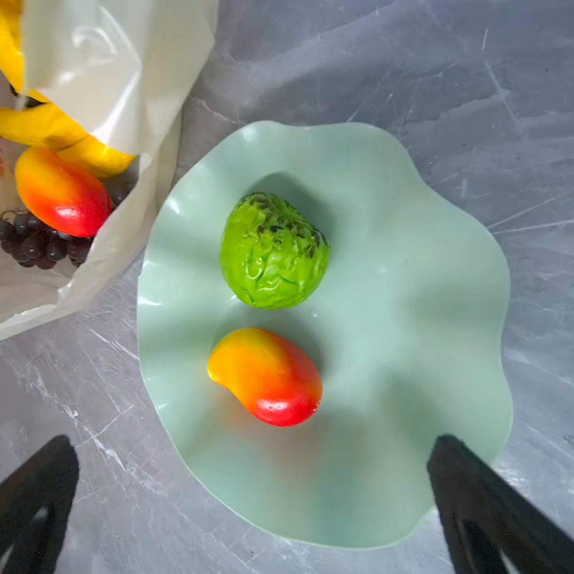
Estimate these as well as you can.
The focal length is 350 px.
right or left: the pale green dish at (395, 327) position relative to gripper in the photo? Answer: Right
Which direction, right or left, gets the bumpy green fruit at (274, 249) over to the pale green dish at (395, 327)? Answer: Right
